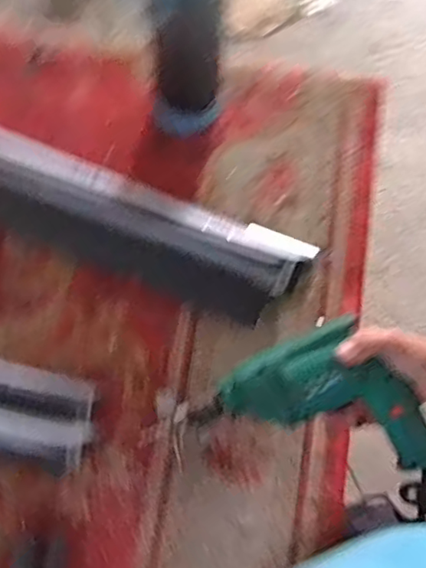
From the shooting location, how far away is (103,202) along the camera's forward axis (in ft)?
2.47

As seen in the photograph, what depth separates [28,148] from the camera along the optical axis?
76.2 centimetres

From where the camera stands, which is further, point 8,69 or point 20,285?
point 8,69

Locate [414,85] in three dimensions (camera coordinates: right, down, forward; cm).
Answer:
(54.5, -53.6, 168.6)

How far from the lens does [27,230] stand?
79.0 centimetres

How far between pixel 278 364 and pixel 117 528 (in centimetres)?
28.5

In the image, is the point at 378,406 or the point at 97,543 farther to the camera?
the point at 97,543

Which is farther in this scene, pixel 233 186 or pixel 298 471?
pixel 233 186

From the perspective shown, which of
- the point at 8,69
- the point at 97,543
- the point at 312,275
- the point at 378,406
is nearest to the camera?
the point at 378,406

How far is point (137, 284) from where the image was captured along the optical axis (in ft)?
2.55

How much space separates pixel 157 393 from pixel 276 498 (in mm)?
186

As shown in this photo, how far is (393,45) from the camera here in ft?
5.91

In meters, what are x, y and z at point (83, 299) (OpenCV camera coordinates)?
(-0.167, 0.020, 0.775)

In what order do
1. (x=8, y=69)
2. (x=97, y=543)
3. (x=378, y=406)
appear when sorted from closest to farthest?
1. (x=378, y=406)
2. (x=97, y=543)
3. (x=8, y=69)

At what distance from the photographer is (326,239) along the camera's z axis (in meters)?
0.80

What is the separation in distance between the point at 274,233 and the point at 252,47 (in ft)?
4.39

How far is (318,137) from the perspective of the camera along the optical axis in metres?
0.84

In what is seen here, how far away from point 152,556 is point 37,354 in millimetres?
280

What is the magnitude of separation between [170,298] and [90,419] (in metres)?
0.18

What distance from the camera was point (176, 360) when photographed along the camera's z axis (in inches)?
29.44

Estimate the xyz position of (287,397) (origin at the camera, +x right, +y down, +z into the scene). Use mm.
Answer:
(74, 114, 603)

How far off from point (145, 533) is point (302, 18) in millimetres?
1620

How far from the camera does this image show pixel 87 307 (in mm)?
774
